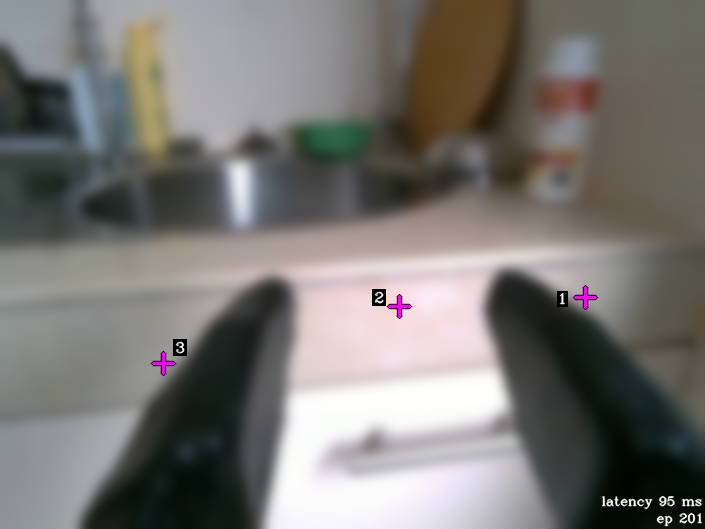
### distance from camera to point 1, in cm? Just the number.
29.7

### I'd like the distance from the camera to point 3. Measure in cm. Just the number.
26.3

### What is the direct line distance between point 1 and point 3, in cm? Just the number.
27.1

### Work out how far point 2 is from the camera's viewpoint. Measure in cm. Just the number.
27.4

